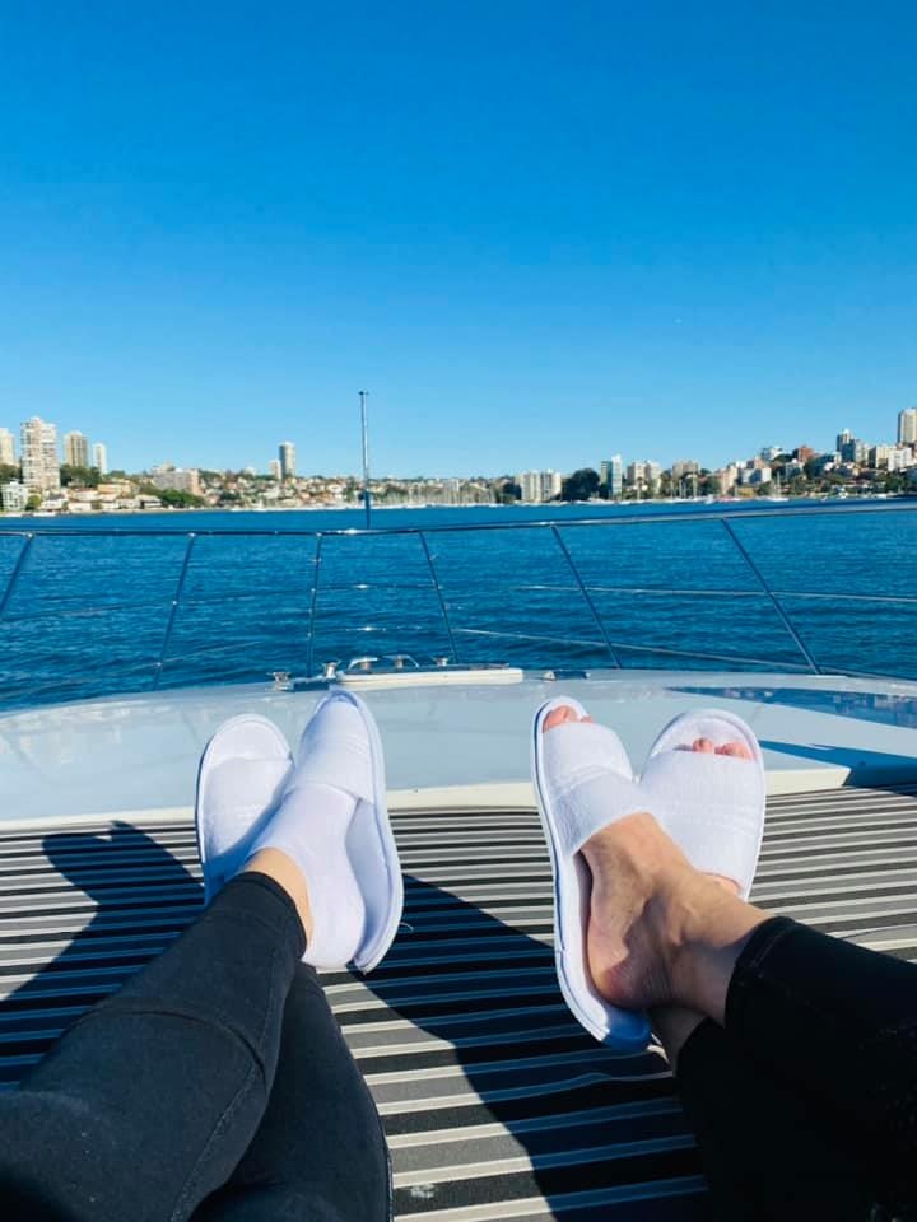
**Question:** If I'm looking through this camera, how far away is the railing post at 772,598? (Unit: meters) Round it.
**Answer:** Somewhere near 3.94 m.

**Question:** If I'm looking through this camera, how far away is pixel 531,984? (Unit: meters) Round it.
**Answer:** Somewhere near 1.59 m.

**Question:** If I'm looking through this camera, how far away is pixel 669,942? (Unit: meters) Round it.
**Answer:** Somewhere near 1.30 m.

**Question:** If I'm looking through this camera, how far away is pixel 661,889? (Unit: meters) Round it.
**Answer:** Somewhere near 1.38 m.

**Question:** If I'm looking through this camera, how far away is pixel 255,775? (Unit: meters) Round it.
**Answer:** Somewhere near 1.79 m.

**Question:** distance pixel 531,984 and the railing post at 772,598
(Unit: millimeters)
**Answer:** Somewhere around 2631 mm.

